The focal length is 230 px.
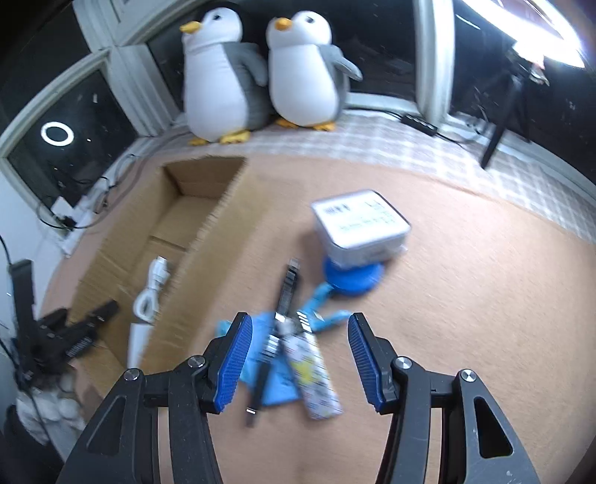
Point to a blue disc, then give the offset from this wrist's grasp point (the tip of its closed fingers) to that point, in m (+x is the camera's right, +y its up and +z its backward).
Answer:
(352, 279), offset (0.040, 0.020, -0.049)

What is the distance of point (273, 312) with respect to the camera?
0.189 m

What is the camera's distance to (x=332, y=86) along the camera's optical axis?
26.3cm

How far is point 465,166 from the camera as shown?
0.783 feet

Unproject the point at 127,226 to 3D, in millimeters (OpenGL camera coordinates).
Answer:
(-224, 41, -237)

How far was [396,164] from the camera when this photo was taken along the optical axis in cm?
25.9

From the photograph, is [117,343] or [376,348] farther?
[117,343]

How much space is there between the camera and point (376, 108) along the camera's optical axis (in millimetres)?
331

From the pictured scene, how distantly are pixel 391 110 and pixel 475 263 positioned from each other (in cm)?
30.5

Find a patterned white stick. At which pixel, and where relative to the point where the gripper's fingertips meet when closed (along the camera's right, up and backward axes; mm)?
(315, 372), offset (10, -43, -18)

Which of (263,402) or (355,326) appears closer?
(355,326)

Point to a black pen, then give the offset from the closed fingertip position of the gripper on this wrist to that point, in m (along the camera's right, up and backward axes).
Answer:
[278,327], offset (-0.017, -0.016, -0.039)

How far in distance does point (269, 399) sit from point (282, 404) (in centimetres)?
1.2

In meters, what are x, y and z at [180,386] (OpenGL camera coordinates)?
(-0.040, -0.042, -0.060)

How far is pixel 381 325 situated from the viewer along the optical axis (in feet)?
0.553

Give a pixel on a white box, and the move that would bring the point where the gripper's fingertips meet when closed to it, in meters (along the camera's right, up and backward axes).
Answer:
[360, 226], offset (0.046, 0.061, -0.045)

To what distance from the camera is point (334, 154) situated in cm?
28.9

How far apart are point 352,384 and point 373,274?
8.7cm

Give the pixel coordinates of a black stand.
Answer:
(501, 122)

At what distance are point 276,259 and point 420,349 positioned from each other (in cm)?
15.1

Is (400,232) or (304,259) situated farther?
(304,259)

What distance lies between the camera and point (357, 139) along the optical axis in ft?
0.987
